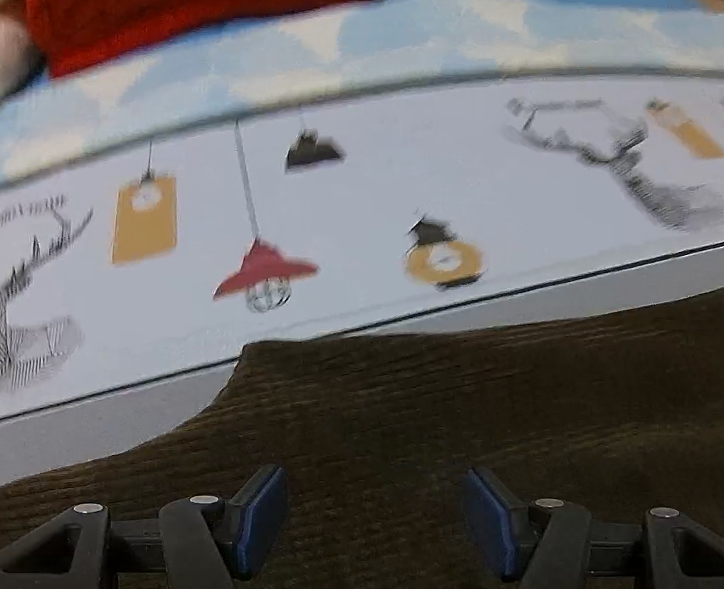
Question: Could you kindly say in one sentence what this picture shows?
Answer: The picture shows a gripper over dark brown ribbed cloth lying on a surface printed with lamps and deer.

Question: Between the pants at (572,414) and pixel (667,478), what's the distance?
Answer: 6.8 cm

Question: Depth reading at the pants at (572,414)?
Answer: 27.2 cm

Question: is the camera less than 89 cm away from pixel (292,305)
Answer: yes

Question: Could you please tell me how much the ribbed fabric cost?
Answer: I can't tell from the photo.

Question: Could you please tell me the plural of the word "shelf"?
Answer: Shelves

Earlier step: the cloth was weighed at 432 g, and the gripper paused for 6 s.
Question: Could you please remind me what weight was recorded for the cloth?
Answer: 432 g

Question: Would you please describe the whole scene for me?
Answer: A piece of dark brown ribbed fabric lies across the lower part of the view, with two dark gripper jaws with blue inner faces in front of it. Behind it is a white printed surface decorated with hanging lamps and antlered deer. At the top are a blue, white and cream patterned surface and something red.

